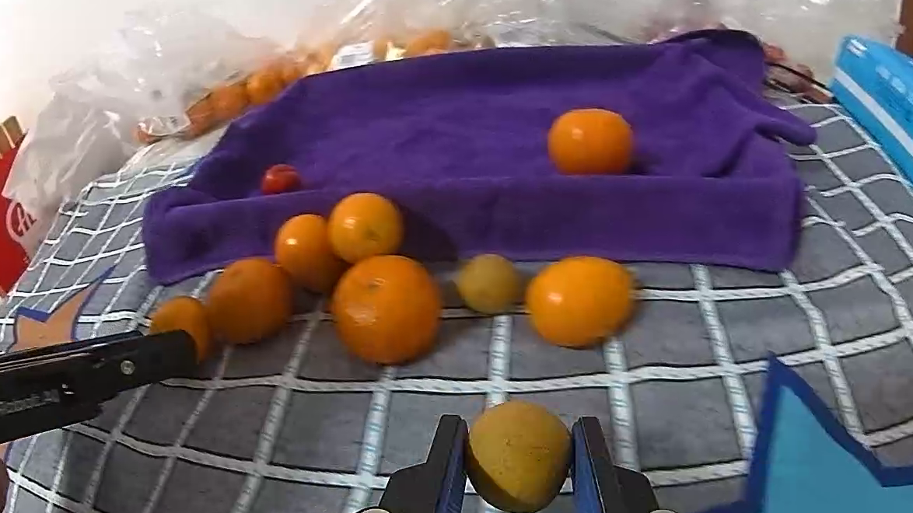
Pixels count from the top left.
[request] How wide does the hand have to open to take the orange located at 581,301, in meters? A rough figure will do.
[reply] I'd say 0.04 meters.
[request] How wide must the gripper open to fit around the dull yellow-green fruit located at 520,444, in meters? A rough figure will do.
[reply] I'd put it at 0.02 meters.
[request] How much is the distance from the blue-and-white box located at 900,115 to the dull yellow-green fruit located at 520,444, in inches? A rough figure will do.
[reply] Estimated: 13 inches.
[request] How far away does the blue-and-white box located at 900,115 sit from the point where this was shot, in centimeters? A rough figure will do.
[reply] 22 centimeters or so.
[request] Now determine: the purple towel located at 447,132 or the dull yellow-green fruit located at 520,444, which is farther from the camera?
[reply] The purple towel lies farther out.
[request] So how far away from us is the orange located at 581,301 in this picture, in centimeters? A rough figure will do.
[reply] Roughly 16 centimeters from the viewpoint.
